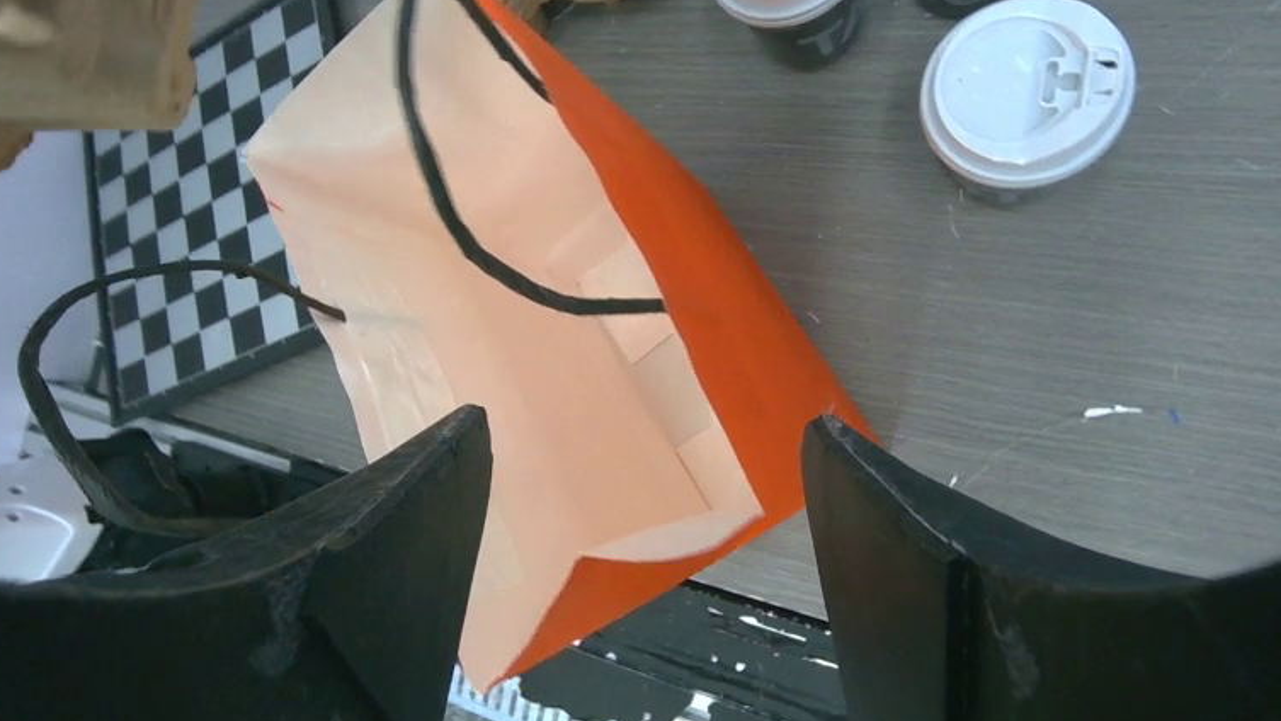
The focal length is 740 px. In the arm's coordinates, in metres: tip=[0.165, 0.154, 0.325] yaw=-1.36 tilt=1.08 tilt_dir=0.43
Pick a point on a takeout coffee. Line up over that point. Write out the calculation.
Takeout coffee: at (1024, 87)
Spot straight below the gripper: (723, 438)
Offset right in the picture ≈ 0.095 m
Offset up in the picture ≈ 0.160 m
Picture right, in the arm's axes = (cos(yaw), sin(yaw)) = (cos(-1.36), sin(-1.36)) = (0.209, -0.978)
Picture up, in the arm's axes = (-sin(yaw), cos(yaw)) = (0.978, 0.209)
Move = offset right · picture right + offset up · picture up = 0.095 · (0.209, -0.978) + 0.160 · (0.978, 0.209) = (0.176, -0.059) m
Goal = tip + move = (0.165, 0.154) + (0.176, -0.059) = (0.341, 0.095) m
Distance to move = √(0.176² + (-0.059)²) = 0.186 m
Lined up to begin with (within 0.02 m)? 0.186 ≥ 0.02, so no
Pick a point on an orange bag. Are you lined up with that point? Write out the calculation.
Orange bag: at (713, 334)
Spot straight below the gripper: (723, 438)
Offset right in the picture ≈ -0.010 m
Offset up in the picture ≈ 0.033 m
Picture right, in the arm's axes = (cos(yaw), sin(yaw)) = (cos(-1.36), sin(-1.36)) = (0.209, -0.978)
Picture up, in the arm's axes = (-sin(yaw), cos(yaw)) = (0.978, 0.209)
Move = offset right · picture right + offset up · picture up = -0.010 · (0.209, -0.978) + 0.033 · (0.978, 0.209) = (0.030, 0.017) m
Goal = tip + move = (0.165, 0.154) + (0.030, 0.017) = (0.195, 0.171) m
Distance to move = √(0.030² + 0.017²) = 0.034 m
Lined up (within 0.02 m)? 0.034 ≥ 0.02, so no
